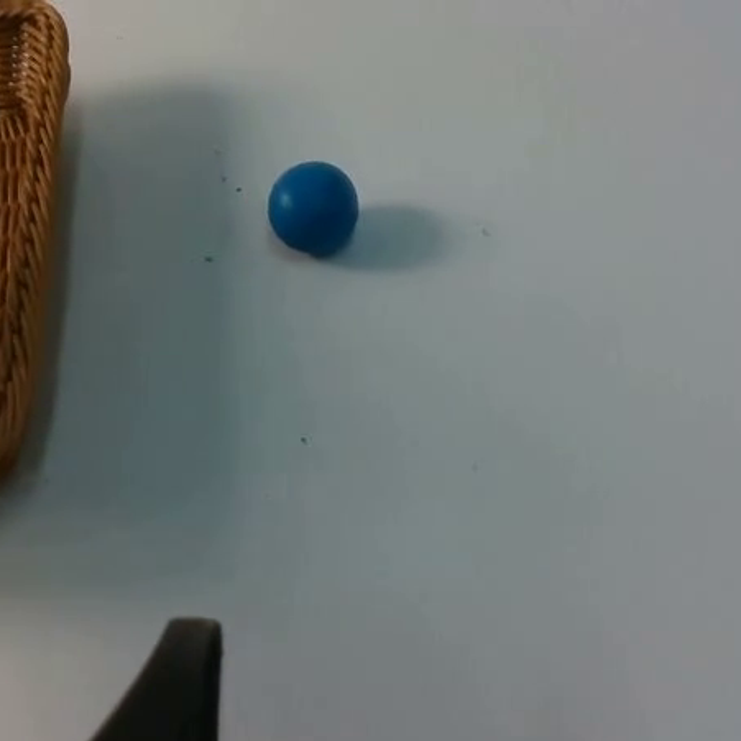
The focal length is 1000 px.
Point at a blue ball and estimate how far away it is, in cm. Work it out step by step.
Position in the image: (314, 206)
Edge pixels: (299, 251), (328, 164)
Apparent size = √((328 - 299)² + (251 - 164)²) = 92 px
True size ≈ 4.2 cm
Distance from the camera = focal length × true size / apparent size = 1000 × 4.2 / 92 = 45.7 cm
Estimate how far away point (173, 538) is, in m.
0.421
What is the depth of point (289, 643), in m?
0.389
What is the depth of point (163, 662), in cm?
10.3
